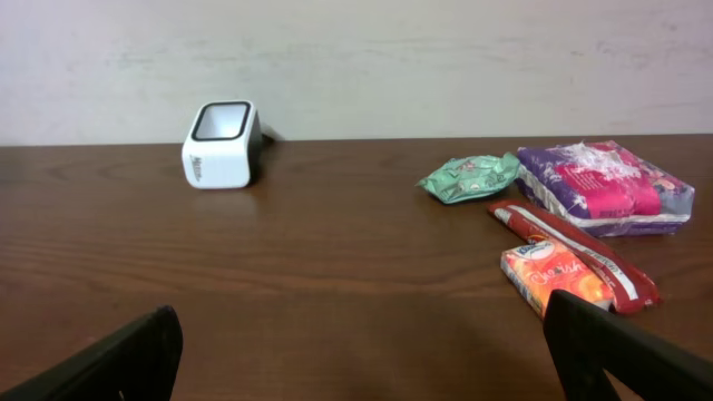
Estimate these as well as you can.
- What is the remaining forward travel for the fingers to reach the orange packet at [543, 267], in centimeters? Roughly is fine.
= 18
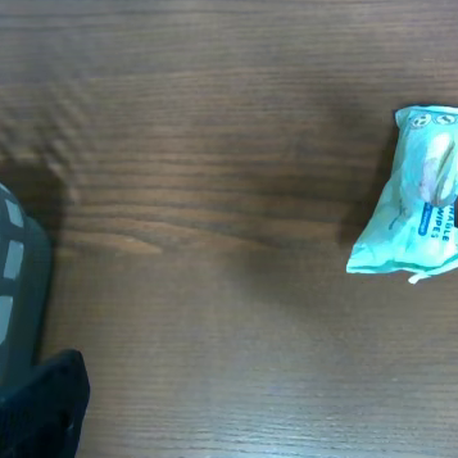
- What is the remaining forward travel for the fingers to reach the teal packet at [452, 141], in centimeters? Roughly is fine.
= 17
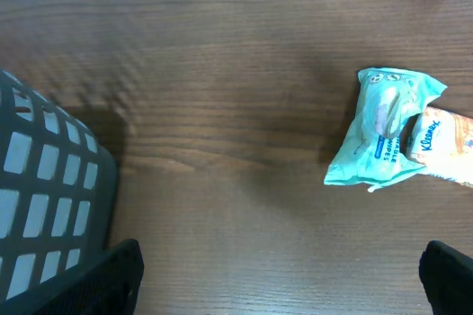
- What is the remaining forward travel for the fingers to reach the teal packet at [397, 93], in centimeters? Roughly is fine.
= 17
